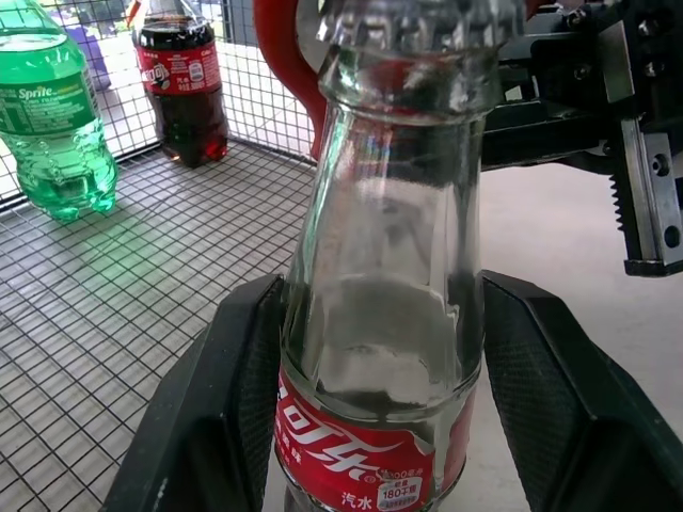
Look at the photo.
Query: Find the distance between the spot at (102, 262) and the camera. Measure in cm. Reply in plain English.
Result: The depth is 26.7 centimetres.
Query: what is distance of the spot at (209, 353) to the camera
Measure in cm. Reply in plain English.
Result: About 7.0 centimetres.
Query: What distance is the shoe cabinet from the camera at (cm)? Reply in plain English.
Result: I can't find the shoe cabinet in this picture.
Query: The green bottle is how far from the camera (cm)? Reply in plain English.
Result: Roughly 24.3 centimetres from the viewpoint.
